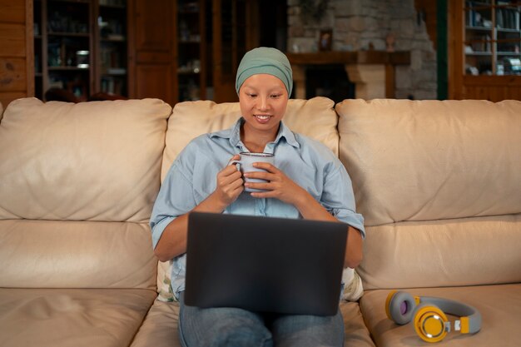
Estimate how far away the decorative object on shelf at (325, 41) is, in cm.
926.6
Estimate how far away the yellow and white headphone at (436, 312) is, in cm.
185.8
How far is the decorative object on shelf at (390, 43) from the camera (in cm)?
921.1
